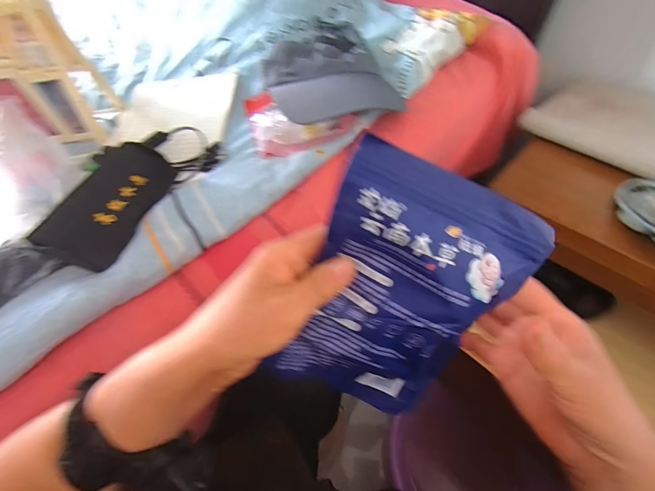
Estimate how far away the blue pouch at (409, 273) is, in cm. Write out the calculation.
Edge pixels: (464, 178), (362, 400)
True span ≈ 15.6 cm
Span in the image = √((464 - 362)² + (400 - 178)²) = 244 px
Focal length ≈ 290 px
Depth = focal length · true span / span in the image = 290 · 15.6 / 244 = 18.5 cm
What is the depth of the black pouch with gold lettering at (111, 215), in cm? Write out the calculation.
Edge pixels: (158, 152), (62, 261)
True span ≈ 15.4 cm
Span in the image = √((158 - 62)² + (261 - 152)²) = 145 px
Depth = focal length · true span / span in the image = 290 · 15.4 / 145 = 30.8 cm
